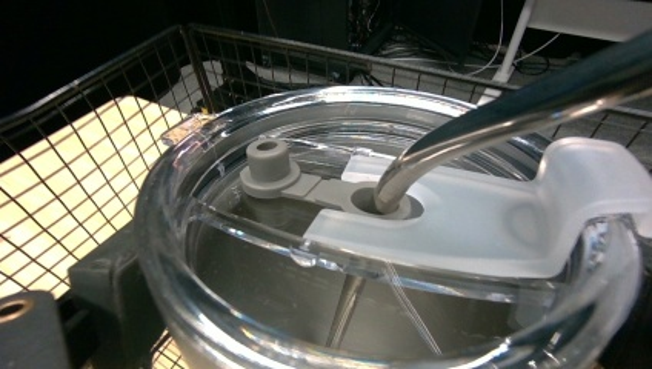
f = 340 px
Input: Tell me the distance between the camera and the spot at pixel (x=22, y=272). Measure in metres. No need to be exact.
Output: Around 0.3 m.
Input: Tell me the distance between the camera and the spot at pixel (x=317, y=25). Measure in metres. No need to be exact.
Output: Around 1.5 m.
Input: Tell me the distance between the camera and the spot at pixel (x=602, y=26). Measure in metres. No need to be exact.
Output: Around 1.4 m.
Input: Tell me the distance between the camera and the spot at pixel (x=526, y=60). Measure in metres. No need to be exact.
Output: Around 1.7 m.
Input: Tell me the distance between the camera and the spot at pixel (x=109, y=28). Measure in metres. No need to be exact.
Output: Around 1.1 m.
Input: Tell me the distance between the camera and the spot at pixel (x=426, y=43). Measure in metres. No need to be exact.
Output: Around 1.7 m.
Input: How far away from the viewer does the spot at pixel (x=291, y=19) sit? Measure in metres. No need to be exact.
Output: Around 1.5 m.
